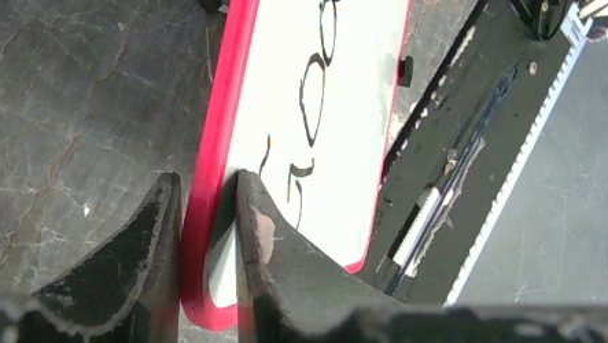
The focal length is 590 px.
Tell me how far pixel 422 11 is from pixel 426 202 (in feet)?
0.491

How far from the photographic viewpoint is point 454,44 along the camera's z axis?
50.8 centimetres

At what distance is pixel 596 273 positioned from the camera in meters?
0.643

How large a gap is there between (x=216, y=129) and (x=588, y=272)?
589mm

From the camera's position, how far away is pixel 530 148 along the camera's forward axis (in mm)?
566

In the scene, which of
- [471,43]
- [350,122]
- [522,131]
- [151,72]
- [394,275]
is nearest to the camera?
[350,122]

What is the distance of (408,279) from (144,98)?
0.252 metres

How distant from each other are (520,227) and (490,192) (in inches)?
2.20

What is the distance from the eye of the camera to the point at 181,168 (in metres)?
0.355

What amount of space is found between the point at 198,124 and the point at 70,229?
0.098 metres

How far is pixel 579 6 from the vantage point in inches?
23.84

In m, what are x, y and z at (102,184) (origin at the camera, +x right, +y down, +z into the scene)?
(-0.114, 0.008, 0.325)

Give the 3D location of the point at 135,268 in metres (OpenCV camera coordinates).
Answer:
(-0.025, 0.014, 0.088)

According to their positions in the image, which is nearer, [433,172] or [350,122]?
[350,122]

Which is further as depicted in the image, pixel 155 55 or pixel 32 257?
pixel 155 55

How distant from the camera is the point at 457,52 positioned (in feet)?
1.654

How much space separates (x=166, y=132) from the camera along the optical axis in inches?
13.66

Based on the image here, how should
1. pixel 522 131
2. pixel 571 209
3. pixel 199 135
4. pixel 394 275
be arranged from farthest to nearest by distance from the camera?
pixel 571 209 > pixel 522 131 > pixel 394 275 > pixel 199 135

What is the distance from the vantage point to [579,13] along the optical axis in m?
0.606

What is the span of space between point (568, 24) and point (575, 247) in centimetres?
21.4

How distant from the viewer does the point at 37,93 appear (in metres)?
0.298

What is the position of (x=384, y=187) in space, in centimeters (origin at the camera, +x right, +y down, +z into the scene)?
(5.8, 1.1, 46.1)

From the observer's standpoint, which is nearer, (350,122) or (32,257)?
(350,122)
